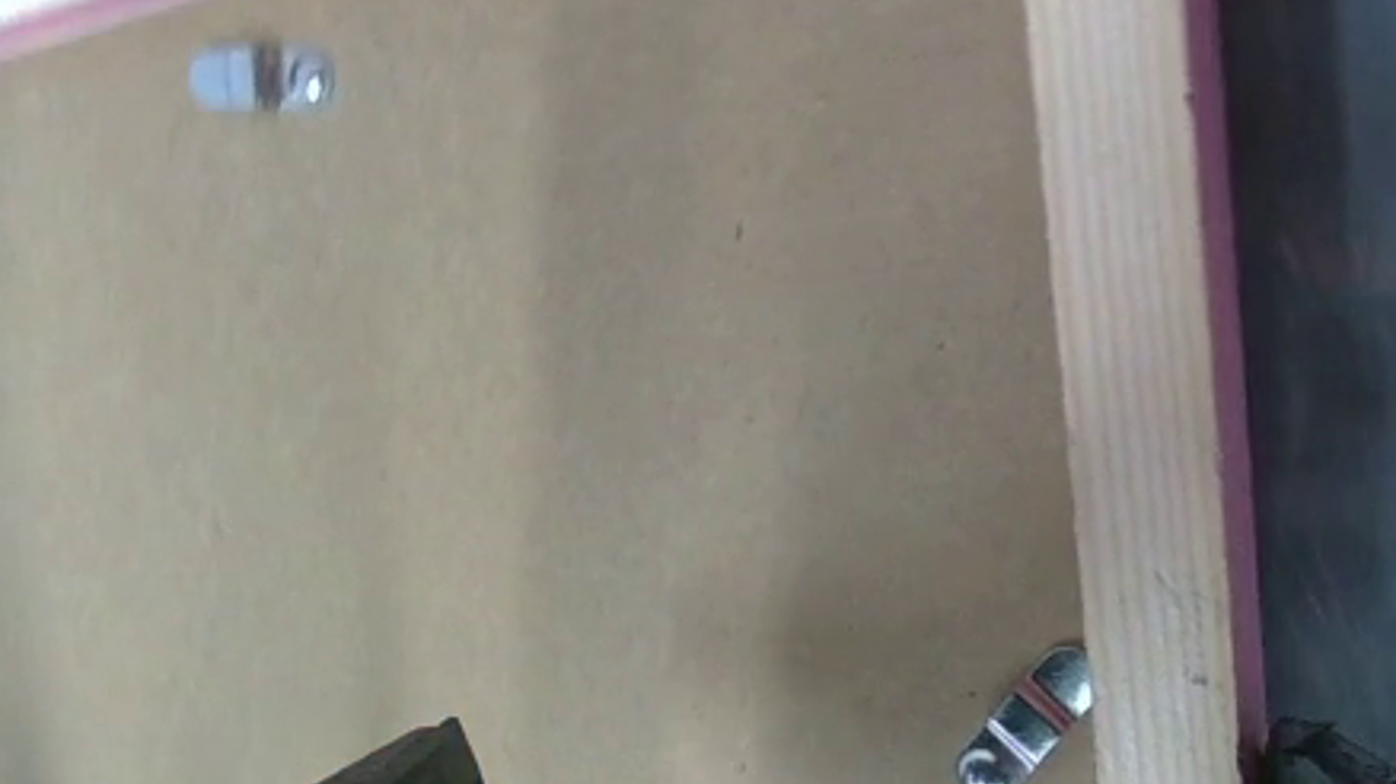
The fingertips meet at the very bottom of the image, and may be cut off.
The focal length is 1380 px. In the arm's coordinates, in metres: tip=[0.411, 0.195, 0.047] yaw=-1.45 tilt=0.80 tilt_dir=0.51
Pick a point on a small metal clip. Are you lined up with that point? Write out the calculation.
Small metal clip: at (1047, 705)
Going straight down, the gripper lands at: (931, 709)
Error right in the picture ≈ 0.014 m
Error up in the picture ≈ 0.002 m
Picture right, in the arm's axes = (cos(yaw), sin(yaw)) = (cos(-1.45), sin(-1.45)) = (0.121, -0.993)
Picture up, in the arm's axes = (-sin(yaw), cos(yaw)) = (0.993, 0.121)
Move = error right × picture right + error up × picture up = 0.014 × (0.121, -0.993) + 0.002 × (0.993, 0.121) = (0.004, -0.014) m
Goal = tip + move = (0.411, 0.195) + (0.004, -0.014) = (0.415, 0.181) m
Length of the move = √(0.004² + (-0.014)²) = 0.015 m
Lined up (within 0.02 m)? 0.015 < 0.02, so yes
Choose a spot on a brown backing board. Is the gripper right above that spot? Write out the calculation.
Brown backing board: at (164, 444)
Going straight down, the gripper lands at: (931, 709)
Error right in the picture ≈ -0.129 m
Error up in the picture ≈ 0.031 m
Picture right, in the arm's axes = (cos(yaw), sin(yaw)) = (cos(-1.45), sin(-1.45)) = (0.121, -0.993)
Picture up, in the arm's axes = (-sin(yaw), cos(yaw)) = (0.993, 0.121)
Move = error right × picture right + error up × picture up = -0.129 × (0.121, -0.993) + 0.031 × (0.993, 0.121) = (0.015, 0.132) m
Goal = tip + move = (0.411, 0.195) + (0.015, 0.132) = (0.426, 0.327) m
Length of the move = √(0.015² + 0.132²) = 0.133 m
Lined up (within 0.02 m)? 0.133 ≥ 0.02, so no
